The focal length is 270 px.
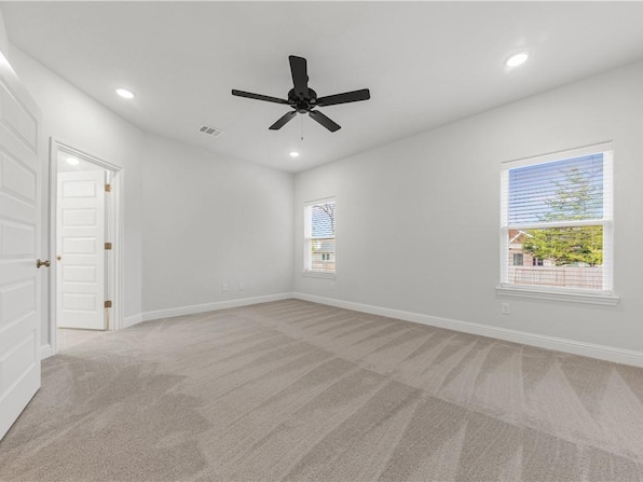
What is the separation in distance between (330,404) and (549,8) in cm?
319

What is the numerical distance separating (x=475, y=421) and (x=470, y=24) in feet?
9.23

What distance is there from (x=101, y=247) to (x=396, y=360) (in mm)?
3976

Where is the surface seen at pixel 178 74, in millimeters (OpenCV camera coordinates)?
(-1408, -1645, 2751)

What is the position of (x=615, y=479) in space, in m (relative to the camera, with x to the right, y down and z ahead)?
(1.38, 1.12, 1.22)

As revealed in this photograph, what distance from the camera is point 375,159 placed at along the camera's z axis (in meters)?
4.58

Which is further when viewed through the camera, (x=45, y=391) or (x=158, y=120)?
(x=158, y=120)

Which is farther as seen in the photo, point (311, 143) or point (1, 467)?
point (311, 143)

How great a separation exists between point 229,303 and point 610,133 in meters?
5.54

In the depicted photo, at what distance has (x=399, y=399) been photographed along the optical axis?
1.92 meters

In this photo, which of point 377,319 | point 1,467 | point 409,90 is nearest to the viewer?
point 1,467

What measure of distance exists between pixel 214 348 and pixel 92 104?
3.13 m

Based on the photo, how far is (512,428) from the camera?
62.2 inches

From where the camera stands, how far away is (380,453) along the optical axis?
1407 millimetres

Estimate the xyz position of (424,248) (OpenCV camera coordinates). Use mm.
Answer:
(1511, 112, 3904)

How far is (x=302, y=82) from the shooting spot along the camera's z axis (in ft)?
7.74

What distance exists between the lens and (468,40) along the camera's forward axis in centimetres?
219

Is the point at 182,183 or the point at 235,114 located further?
the point at 182,183

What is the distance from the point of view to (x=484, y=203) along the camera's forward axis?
3.32 meters

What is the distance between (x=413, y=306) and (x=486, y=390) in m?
2.00

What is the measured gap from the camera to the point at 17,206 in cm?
181

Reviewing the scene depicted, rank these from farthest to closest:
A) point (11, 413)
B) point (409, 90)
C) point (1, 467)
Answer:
point (409, 90), point (11, 413), point (1, 467)

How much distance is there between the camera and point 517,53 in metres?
2.30
